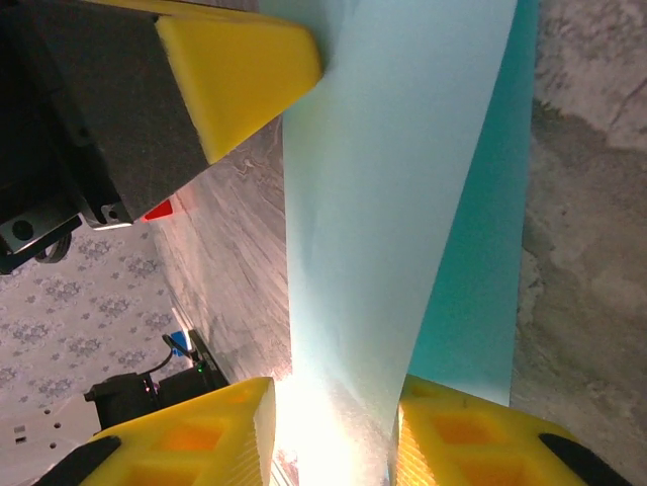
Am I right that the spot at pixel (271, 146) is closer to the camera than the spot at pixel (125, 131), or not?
Nope.

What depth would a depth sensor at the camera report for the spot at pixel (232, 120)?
4.0 inches.

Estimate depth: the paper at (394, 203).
4.2 inches.

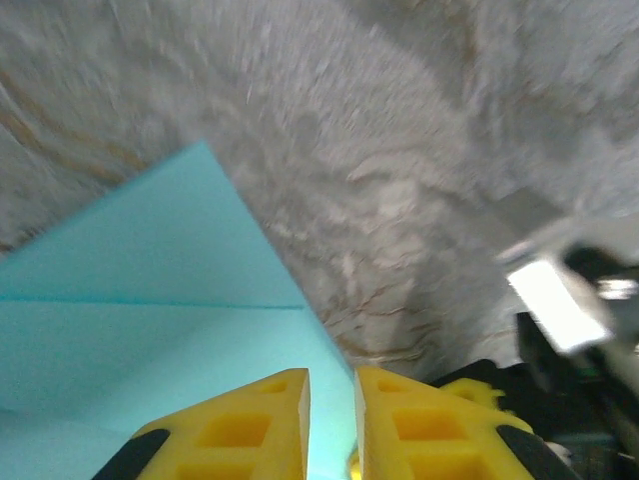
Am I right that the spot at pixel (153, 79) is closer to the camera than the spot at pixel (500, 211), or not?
Yep.

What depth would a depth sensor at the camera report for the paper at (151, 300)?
4.2 inches.

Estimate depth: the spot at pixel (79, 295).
3.9 inches.

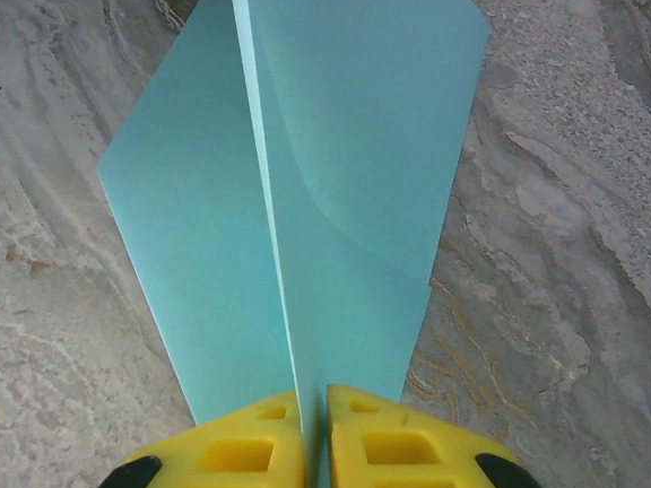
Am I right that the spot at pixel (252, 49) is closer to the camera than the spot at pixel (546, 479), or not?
Nope.

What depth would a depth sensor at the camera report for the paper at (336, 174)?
5.2 inches.

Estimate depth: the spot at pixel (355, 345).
4.5 inches.

